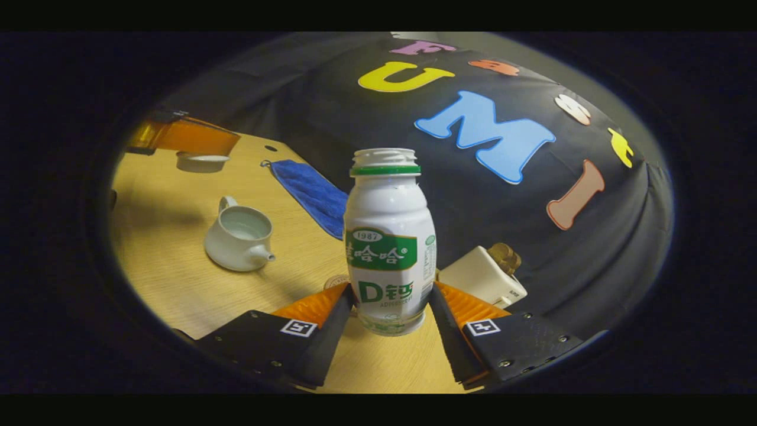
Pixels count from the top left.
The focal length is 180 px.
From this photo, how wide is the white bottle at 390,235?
55 mm

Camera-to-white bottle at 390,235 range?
94 mm

